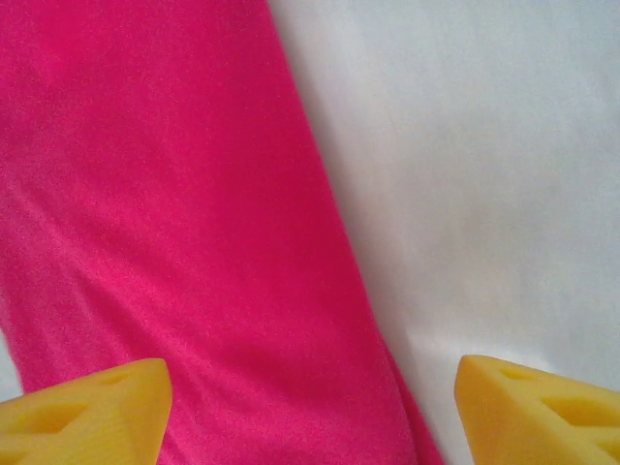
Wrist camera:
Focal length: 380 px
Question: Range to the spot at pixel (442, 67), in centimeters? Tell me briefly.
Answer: The spot at pixel (442, 67) sits 12.4 cm from the camera.

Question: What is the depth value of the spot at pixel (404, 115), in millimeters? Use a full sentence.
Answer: The spot at pixel (404, 115) appears at a camera distance of 132 mm.

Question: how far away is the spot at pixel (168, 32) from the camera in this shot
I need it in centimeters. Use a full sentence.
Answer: The z-distance from the camera to the spot at pixel (168, 32) is 14.7 cm.

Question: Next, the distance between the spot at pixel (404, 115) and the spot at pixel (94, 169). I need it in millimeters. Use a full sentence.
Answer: The distance separating the spot at pixel (404, 115) and the spot at pixel (94, 169) is roughly 141 mm.

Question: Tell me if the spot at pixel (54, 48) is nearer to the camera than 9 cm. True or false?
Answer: False

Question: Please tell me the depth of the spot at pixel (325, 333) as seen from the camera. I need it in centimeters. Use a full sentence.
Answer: Seen from the camera, the spot at pixel (325, 333) lies at a depth of 15.7 cm.

